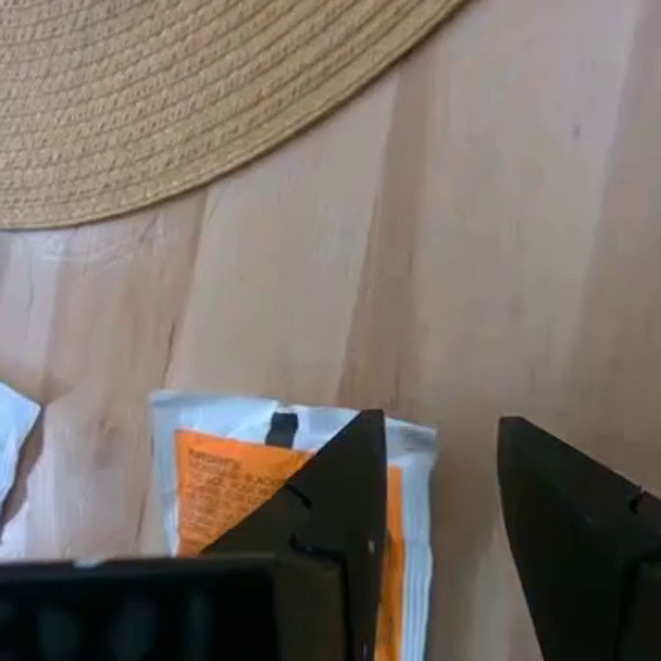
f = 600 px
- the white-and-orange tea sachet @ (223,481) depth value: 13.4 centimetres
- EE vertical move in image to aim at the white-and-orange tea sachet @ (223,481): down
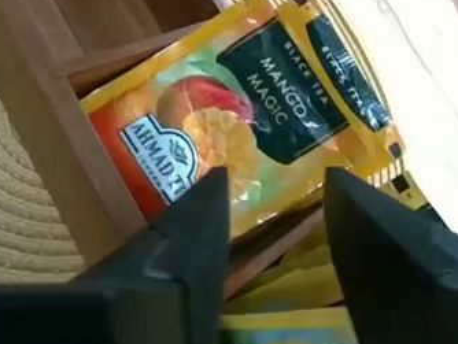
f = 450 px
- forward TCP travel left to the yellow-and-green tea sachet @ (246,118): 3.5 centimetres
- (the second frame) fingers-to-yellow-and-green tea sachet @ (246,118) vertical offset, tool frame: up 0.6 centimetres
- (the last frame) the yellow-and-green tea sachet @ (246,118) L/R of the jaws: left
